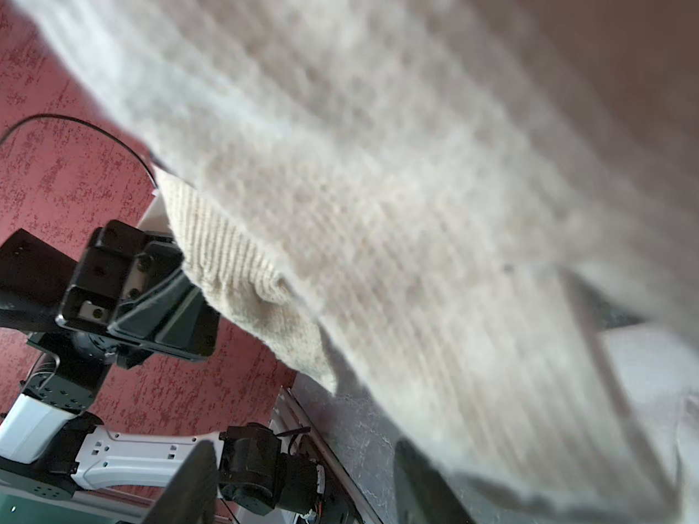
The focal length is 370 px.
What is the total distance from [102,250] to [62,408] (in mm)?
178

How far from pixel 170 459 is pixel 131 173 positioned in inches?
20.66

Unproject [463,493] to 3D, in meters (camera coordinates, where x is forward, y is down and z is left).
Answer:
(0.350, 0.189, -0.097)

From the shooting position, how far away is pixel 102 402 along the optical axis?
0.696m

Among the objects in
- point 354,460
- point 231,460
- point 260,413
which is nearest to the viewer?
point 231,460

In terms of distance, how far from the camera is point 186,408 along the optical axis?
0.765m

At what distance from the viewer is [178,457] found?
1.506ft

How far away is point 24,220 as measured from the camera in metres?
0.634

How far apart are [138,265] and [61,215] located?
0.615m

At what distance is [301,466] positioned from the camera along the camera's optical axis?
1.747 feet

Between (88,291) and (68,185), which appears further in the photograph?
(68,185)

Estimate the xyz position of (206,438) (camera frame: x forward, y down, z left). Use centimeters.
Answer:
(46.8, 21.2, 18.7)

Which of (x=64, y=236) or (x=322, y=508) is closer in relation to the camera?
(x=322, y=508)

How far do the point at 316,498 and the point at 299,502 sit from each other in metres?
0.028

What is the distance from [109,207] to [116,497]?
0.488 metres

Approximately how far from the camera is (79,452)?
438mm

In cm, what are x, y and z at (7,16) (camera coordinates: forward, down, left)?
(61.4, -43.5, 65.0)

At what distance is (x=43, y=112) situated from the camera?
643 millimetres

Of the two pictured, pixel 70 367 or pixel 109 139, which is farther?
pixel 109 139

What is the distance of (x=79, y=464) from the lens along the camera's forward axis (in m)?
0.435

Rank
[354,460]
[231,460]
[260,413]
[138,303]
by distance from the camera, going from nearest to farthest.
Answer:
[138,303] < [231,460] < [354,460] < [260,413]

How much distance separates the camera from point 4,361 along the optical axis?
0.626 meters

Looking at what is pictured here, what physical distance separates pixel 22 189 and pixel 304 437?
679mm
